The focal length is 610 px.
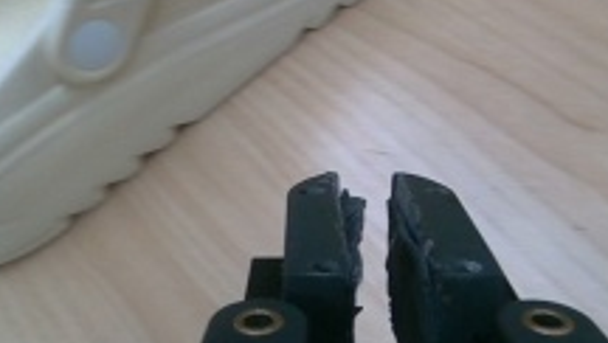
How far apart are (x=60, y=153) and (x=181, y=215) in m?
0.042

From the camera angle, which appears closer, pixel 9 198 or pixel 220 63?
pixel 9 198

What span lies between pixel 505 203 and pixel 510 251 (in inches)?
0.59

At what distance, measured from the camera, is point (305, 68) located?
0.220 m

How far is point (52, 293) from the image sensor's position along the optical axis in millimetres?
199

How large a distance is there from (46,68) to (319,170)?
0.086 metres

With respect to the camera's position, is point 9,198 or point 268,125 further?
point 268,125

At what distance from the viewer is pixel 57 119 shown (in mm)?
182

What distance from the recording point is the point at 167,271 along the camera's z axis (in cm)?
19.3

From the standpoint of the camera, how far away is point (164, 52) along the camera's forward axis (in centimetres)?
19.3

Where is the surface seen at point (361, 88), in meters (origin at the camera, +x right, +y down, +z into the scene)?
(0.020, -0.028, 0.210)

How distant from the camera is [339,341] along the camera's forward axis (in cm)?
7.7

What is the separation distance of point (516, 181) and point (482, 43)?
54mm

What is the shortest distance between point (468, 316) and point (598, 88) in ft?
0.470

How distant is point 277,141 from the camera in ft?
0.679

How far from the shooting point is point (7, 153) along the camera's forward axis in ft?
0.593

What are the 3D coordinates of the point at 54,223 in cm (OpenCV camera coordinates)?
(-8.3, 1.8, 20.5)

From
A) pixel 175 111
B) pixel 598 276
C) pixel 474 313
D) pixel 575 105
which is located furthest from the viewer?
pixel 175 111

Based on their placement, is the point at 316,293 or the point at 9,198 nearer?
the point at 316,293

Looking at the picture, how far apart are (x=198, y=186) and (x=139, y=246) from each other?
0.027m

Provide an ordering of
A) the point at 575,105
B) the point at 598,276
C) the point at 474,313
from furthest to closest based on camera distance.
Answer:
the point at 575,105 > the point at 598,276 > the point at 474,313

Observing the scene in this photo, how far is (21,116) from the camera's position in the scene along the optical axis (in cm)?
17.7

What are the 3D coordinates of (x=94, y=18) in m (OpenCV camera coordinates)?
(-0.056, -0.041, 0.167)
